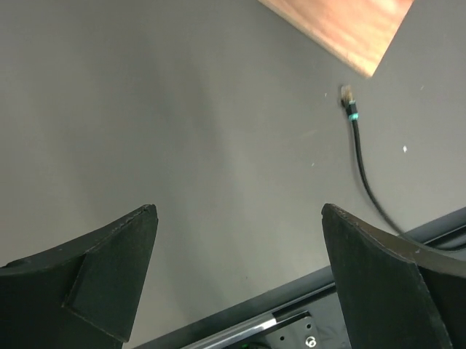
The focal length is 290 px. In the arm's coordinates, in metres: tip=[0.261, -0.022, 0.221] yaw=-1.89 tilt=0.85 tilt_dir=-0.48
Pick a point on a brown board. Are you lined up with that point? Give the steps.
Brown board: at (357, 29)
Where the gripper would land if lowered straight down: (211, 184)
Error right in the image ≈ 0.187 m
Error up in the image ≈ 0.196 m
Image right, in the arm's axes = (cos(yaw), sin(yaw)) = (cos(-1.89), sin(-1.89)) = (-0.314, -0.949)
Image up, in the arm's axes = (-sin(yaw), cos(yaw)) = (0.949, -0.314)
Move = error right × image right + error up × image up = 0.187 × (-0.314, -0.949) + 0.196 × (0.949, -0.314) = (0.127, -0.239) m
New position = tip + move = (0.261, -0.022) + (0.127, -0.239) = (0.388, -0.261) m
Distance to move = √(0.127² + (-0.239)²) = 0.271 m
Lined up (within 0.02 m)? 0.271 ≥ 0.02, so no
